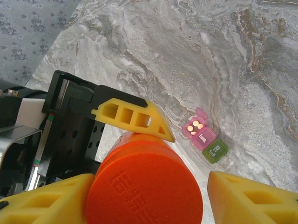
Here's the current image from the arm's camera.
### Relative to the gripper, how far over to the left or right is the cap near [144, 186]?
0.3 cm left

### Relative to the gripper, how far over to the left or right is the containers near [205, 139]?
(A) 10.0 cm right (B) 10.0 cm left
(A) 10.0 cm right

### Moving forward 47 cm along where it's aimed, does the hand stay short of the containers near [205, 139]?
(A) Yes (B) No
(B) No

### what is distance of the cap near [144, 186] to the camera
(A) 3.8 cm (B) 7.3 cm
(B) 7.3 cm

